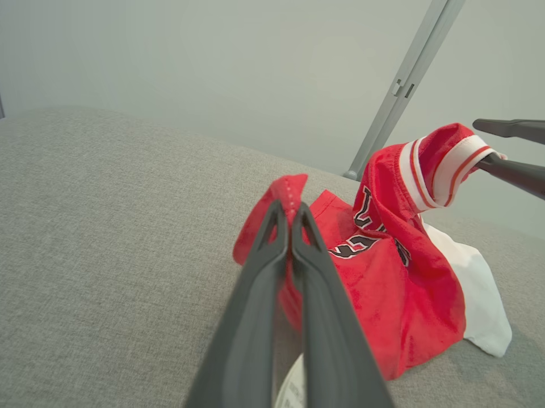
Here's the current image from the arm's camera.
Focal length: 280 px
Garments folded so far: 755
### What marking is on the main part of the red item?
Dark lettering with white outlines

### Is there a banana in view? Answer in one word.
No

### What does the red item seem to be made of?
It seems to be made of fabric.

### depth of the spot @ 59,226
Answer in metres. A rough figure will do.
0.22

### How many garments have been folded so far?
So far, 755 garments have been folded.

